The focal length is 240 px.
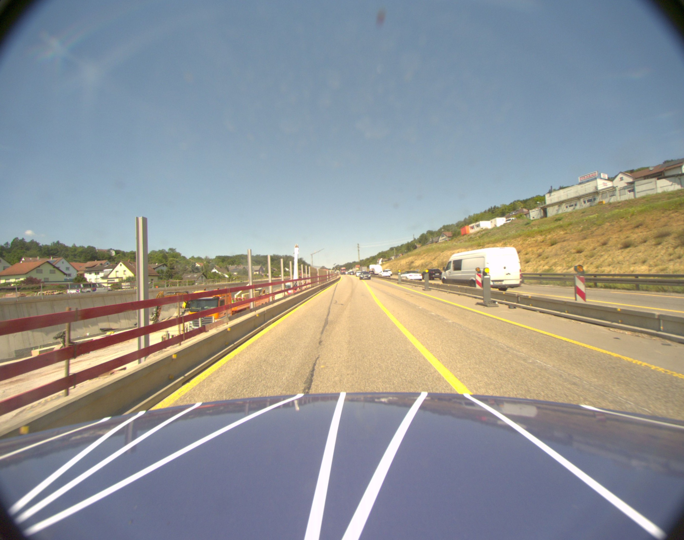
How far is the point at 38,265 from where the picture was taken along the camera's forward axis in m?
76.2

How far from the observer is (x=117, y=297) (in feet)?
99.0

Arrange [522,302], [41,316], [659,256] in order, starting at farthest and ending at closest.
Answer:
1. [41,316]
2. [659,256]
3. [522,302]

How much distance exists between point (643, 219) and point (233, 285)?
68972mm

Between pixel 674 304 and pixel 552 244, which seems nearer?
pixel 674 304

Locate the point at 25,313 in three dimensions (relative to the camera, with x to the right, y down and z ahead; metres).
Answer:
(-28.19, 3.62, 21.30)

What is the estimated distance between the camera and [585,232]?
24.1 metres

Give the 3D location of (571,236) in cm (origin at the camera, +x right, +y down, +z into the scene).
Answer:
(2431, -389, 2554)

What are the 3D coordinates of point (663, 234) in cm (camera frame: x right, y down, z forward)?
(2261, -268, 1695)

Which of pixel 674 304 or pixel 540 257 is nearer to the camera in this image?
pixel 674 304

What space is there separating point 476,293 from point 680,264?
1364 cm

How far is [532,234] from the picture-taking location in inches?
1290

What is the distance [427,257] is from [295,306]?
208ft

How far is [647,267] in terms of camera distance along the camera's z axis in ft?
50.9

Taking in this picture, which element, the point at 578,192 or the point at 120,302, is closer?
the point at 120,302

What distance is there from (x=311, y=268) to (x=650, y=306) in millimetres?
49185

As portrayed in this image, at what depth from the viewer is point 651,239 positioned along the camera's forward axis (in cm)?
1755

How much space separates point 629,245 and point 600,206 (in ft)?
108

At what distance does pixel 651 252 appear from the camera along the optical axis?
642 inches

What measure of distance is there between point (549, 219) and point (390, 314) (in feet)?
189

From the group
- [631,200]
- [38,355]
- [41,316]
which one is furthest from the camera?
[631,200]

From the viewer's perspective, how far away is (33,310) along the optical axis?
21.9 m

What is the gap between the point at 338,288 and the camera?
23.4m
